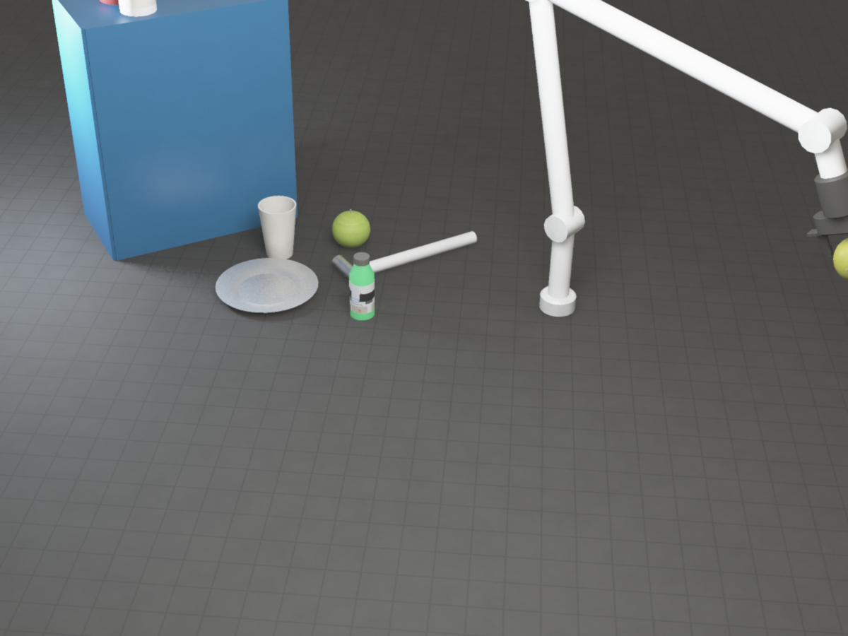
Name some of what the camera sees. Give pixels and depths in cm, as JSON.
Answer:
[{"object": "hammer", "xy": [408, 254], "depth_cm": 258.2}, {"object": "bottle", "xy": [362, 287], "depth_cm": 238.2}]

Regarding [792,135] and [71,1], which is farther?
[792,135]

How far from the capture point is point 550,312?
2.436m

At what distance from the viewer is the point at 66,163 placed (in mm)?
2941

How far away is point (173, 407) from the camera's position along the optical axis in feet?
7.188

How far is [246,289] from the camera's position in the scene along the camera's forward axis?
8.199ft

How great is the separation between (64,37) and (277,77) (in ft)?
1.361

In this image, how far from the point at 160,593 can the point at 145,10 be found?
1.118 metres

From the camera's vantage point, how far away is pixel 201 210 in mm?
2624

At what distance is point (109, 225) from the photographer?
2.544 meters

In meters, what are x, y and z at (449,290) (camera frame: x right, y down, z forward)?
(0.051, -0.054, 2.514)

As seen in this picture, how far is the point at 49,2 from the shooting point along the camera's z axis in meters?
3.809

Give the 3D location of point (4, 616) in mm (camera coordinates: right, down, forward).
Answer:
(-589, 419, 1790)

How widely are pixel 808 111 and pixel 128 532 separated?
47.75 inches

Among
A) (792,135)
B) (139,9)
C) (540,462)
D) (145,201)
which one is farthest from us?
(792,135)

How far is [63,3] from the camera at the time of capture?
7.953 feet

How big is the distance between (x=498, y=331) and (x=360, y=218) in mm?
414

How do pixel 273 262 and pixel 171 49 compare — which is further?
pixel 273 262
